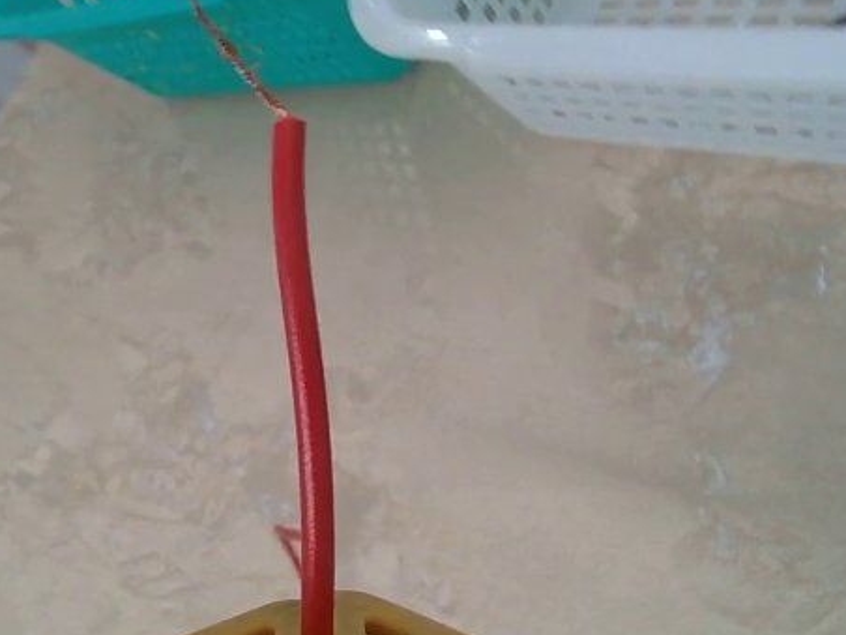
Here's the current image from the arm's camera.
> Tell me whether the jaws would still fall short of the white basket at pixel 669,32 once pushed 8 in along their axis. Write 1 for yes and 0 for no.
0
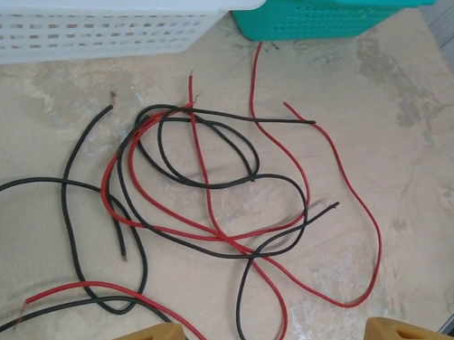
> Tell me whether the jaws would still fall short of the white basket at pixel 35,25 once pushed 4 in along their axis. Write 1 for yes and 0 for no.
1
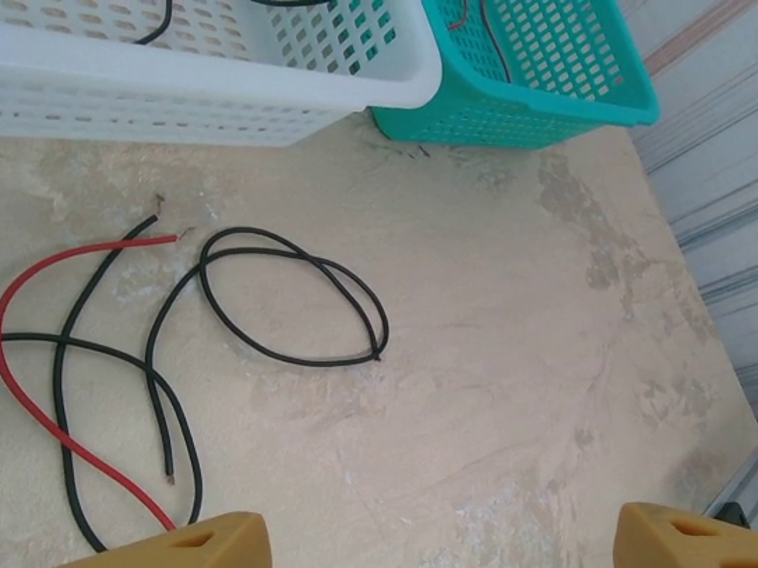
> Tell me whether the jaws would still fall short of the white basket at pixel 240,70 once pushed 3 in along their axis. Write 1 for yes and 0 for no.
1
